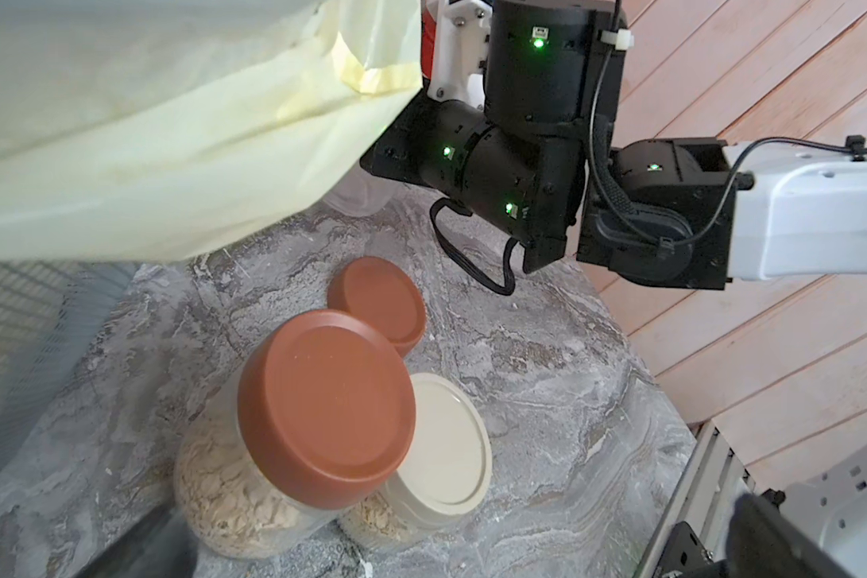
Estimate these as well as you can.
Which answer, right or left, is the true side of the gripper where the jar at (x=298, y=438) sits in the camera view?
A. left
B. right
A
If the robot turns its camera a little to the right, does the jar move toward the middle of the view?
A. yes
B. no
B
